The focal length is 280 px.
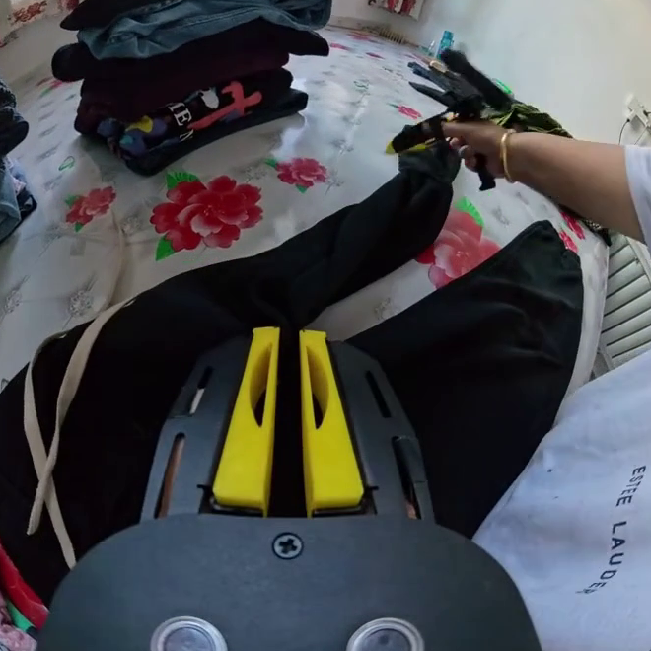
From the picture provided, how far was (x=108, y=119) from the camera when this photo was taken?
0.876 ft

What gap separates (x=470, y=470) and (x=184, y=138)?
61.2 cm

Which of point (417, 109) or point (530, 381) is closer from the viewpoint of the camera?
point (530, 381)

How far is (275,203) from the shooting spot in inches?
14.69

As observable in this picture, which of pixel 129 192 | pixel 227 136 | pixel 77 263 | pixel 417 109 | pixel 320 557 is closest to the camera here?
pixel 320 557

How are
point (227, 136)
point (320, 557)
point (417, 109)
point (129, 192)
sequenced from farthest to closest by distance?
point (417, 109)
point (227, 136)
point (129, 192)
point (320, 557)

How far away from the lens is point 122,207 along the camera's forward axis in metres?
0.31

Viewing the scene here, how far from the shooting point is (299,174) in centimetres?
41.1

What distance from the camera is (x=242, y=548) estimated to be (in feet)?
0.14

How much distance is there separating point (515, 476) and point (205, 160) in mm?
657

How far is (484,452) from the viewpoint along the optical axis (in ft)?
0.96

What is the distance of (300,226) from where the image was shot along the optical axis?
0.36 m

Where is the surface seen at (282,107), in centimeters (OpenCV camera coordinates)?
(-7.4, -44.4, 45.7)

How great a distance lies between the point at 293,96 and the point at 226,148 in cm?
21.0

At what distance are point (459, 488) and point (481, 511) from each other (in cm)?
5.2

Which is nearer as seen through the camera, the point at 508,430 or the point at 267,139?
the point at 508,430

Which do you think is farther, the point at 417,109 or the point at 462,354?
the point at 417,109

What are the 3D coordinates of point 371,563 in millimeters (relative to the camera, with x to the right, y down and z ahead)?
(11, 47, 43)

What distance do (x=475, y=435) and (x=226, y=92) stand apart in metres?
0.61

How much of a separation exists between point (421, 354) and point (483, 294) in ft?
0.53

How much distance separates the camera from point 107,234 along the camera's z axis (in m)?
0.29

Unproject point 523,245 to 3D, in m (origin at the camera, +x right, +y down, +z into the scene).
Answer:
(0.406, -0.161, 0.476)

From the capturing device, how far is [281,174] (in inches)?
15.85
